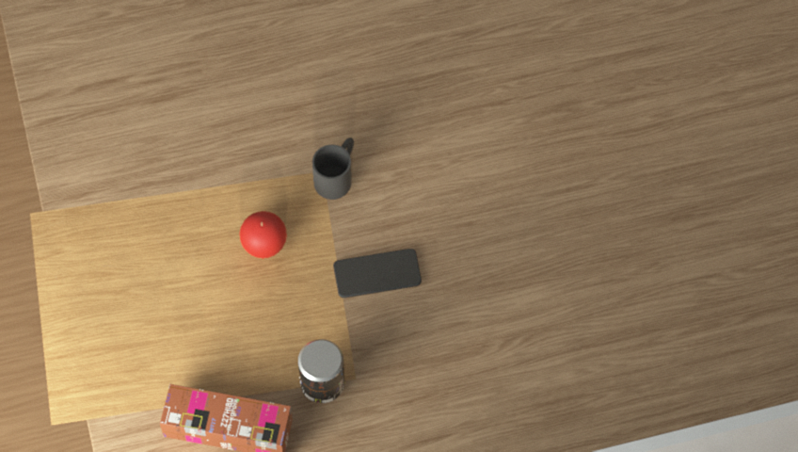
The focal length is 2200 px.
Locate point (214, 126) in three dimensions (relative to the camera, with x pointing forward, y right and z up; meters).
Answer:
(3.867, -0.326, 0.175)

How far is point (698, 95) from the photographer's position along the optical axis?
3.897 metres

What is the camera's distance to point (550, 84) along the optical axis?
390.5 centimetres

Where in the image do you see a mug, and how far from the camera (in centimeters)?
(333,169), 382.8 centimeters

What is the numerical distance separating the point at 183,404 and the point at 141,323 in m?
0.200

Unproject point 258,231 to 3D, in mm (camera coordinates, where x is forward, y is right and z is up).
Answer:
(3703, -237, -9)

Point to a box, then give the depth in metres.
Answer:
(225,420), 3.569 metres

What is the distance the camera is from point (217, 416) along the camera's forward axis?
357.1 centimetres

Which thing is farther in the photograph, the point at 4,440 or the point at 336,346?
the point at 4,440

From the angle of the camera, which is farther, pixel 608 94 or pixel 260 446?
pixel 608 94

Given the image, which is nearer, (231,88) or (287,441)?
(287,441)

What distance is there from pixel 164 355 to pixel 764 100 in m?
1.150

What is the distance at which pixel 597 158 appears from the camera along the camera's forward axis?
151.33 inches

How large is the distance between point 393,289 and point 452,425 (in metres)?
0.260

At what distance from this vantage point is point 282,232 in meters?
3.719

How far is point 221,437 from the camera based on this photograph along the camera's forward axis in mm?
3569

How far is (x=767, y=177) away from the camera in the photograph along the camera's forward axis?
3.830m

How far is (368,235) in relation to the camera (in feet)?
12.403

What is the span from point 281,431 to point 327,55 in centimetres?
74.0
